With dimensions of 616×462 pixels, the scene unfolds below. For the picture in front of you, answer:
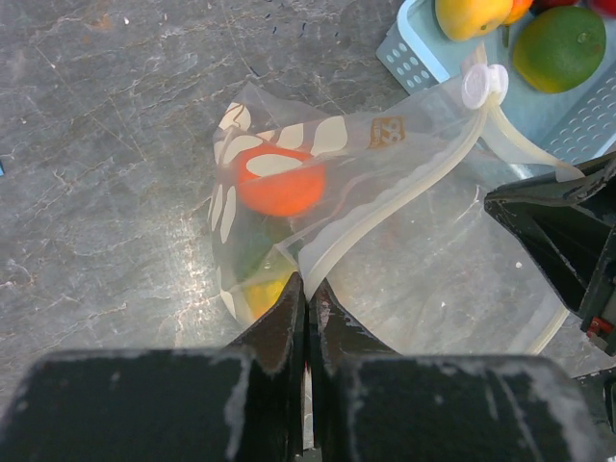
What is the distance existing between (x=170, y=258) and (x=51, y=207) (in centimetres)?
11.0

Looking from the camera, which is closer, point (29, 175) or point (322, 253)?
point (322, 253)

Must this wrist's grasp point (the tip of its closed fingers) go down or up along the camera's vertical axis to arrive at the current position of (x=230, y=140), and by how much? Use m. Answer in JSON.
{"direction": "up", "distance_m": 0.101}

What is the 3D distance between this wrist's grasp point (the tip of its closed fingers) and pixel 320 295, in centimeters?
3.3

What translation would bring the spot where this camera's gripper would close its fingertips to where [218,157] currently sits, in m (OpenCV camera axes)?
(-0.085, -0.085, 0.191)

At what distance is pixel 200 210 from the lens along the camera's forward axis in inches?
13.73

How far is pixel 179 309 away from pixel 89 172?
0.147 metres

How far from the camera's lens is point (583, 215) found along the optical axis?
0.154 m

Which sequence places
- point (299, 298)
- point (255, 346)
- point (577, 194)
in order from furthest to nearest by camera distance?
point (577, 194) → point (299, 298) → point (255, 346)

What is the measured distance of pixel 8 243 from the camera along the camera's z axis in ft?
1.062

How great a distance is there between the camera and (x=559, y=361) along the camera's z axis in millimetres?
434

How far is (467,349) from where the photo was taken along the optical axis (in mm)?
411

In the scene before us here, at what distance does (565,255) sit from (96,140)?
0.357m

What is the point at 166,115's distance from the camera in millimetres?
336

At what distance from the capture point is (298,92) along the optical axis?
0.354m

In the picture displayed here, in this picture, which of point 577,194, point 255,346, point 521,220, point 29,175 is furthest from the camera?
point 29,175

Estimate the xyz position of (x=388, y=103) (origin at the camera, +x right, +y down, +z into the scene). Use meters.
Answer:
(0.073, -0.125, 0.369)

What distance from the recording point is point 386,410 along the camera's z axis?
3.0 cm

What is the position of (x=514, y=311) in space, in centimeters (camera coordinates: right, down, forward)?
(22.4, 9.1, 41.7)

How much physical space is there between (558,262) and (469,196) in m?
0.225

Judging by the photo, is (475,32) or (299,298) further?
(475,32)

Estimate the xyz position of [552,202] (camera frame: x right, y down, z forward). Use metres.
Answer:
(0.106, -0.012, 0.165)

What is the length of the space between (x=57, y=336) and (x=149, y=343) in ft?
0.263

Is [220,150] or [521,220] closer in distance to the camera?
[521,220]

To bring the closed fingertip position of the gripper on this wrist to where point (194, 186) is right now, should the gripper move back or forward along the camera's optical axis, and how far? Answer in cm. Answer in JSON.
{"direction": "forward", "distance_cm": 19.7}

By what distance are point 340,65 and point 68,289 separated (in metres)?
0.325

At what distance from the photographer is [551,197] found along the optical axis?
0.166m
